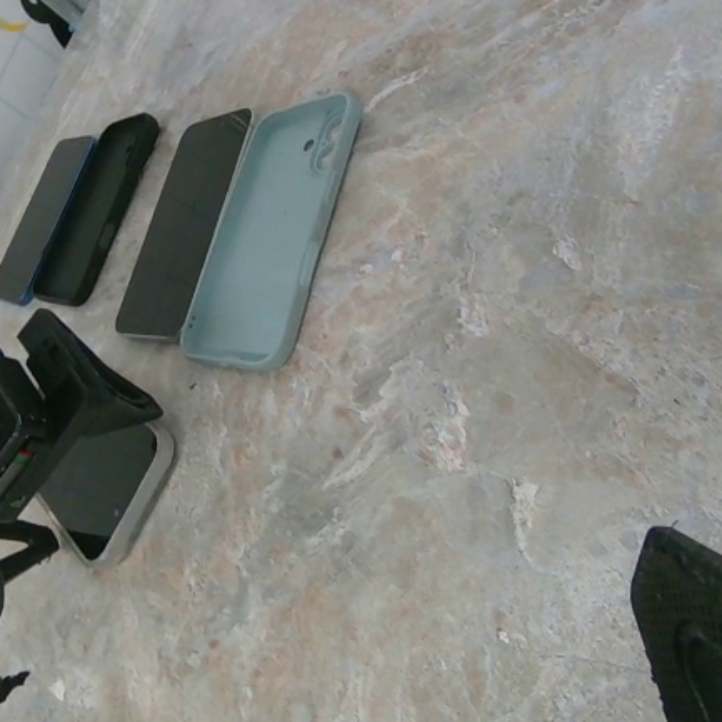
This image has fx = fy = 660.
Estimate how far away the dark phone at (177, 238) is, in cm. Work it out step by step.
True size ~ 14.5 cm
Endpoints: (144, 336), (220, 115)
Size in pixels = sqrt((220 - 144)**2 + (336 - 115)**2) = 234 px
Depth = focal length * true size / size in pixels = 660 * 14.5 / 234 = 40.9 cm
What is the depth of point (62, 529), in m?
0.34
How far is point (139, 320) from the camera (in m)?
0.38
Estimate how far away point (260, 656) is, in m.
0.25
